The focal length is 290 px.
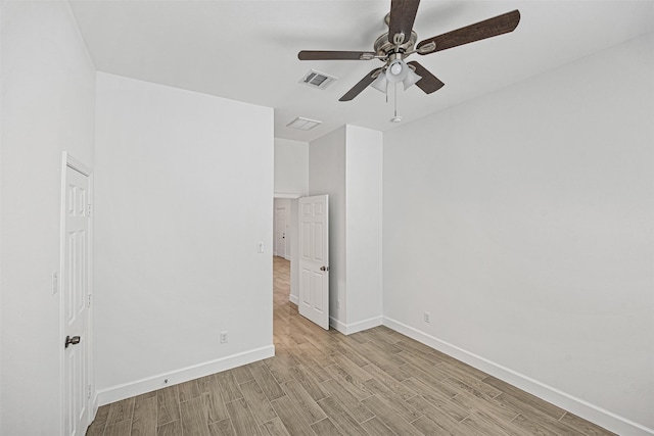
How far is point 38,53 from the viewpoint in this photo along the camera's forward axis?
4.40 ft

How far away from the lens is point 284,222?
11523mm

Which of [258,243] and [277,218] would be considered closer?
[258,243]

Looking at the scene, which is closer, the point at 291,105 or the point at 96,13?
the point at 96,13

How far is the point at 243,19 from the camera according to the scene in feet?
6.31

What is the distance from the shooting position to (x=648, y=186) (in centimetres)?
209

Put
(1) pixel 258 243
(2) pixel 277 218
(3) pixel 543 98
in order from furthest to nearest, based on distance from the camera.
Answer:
1. (2) pixel 277 218
2. (1) pixel 258 243
3. (3) pixel 543 98

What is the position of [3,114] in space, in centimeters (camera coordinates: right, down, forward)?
(-117, -37, 106)

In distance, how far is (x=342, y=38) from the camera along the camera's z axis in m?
2.10

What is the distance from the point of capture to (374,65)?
249 centimetres

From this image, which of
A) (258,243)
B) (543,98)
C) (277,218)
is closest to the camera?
(543,98)

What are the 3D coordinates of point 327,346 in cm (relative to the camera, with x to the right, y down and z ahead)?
(1, 164, 372)

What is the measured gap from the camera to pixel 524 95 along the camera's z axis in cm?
277

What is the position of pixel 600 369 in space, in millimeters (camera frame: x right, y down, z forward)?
(2149, 1189, 2303)

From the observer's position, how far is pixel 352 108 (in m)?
3.51

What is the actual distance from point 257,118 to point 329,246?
6.83ft

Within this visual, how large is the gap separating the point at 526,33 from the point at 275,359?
12.4ft

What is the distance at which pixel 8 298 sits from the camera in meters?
1.11

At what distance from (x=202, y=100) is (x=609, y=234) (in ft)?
12.5

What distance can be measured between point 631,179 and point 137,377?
4.40 metres

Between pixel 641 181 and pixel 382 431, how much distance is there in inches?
105

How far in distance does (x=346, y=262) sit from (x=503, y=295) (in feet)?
6.28

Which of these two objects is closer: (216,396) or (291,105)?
(216,396)
